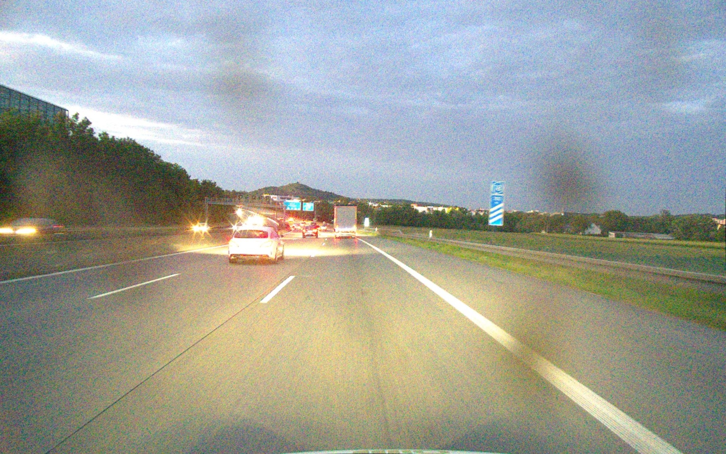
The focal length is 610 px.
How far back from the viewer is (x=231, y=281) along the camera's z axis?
16440mm

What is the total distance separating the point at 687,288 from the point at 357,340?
8074mm

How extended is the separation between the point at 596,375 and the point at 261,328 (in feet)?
15.8

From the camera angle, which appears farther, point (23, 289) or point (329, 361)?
point (23, 289)

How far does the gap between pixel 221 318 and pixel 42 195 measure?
69066 mm

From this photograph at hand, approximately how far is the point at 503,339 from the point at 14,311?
833 cm

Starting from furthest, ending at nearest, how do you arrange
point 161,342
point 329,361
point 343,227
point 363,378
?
point 343,227 → point 161,342 → point 329,361 → point 363,378

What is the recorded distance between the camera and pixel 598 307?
11.9 metres

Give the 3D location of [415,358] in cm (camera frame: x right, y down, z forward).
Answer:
(55, 152, 718)

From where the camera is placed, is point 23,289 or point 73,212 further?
point 73,212

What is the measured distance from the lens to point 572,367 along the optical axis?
262 inches

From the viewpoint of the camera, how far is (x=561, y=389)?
5.85 m

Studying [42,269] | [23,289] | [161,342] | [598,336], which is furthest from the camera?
[42,269]

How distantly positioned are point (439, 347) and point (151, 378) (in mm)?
3550

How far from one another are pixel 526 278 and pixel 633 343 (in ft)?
34.5

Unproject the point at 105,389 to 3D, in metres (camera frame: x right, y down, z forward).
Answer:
(-2.44, 1.47, 5.66)

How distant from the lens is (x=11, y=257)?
17.1m

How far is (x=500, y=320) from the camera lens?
10.1 metres

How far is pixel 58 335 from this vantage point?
8.32 meters

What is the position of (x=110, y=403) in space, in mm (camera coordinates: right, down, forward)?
(-2225, 1477, 5260)

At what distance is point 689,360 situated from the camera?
7203 millimetres

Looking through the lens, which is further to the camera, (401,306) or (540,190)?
(540,190)

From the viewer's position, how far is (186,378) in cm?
615
